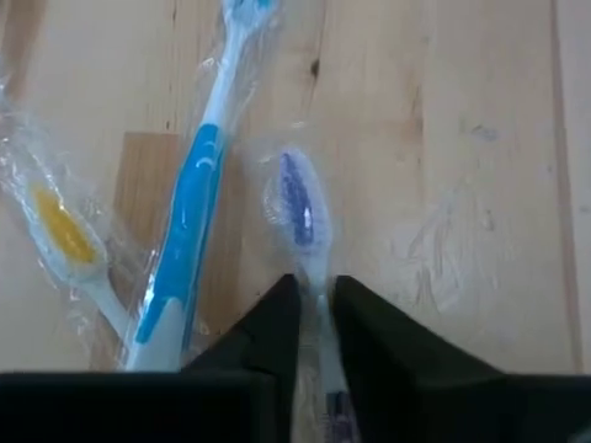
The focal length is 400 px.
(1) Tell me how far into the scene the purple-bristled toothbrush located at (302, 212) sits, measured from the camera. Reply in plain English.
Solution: The z-distance from the camera to the purple-bristled toothbrush located at (302, 212) is 4.5 inches.
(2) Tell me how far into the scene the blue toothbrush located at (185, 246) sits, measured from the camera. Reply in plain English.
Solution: The z-distance from the camera to the blue toothbrush located at (185, 246) is 4.1 inches.
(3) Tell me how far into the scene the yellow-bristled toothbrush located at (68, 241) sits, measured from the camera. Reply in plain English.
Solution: The z-distance from the camera to the yellow-bristled toothbrush located at (68, 241) is 4.3 inches.
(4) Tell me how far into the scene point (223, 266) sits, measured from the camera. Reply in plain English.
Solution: The z-distance from the camera to point (223, 266) is 4.4 inches.
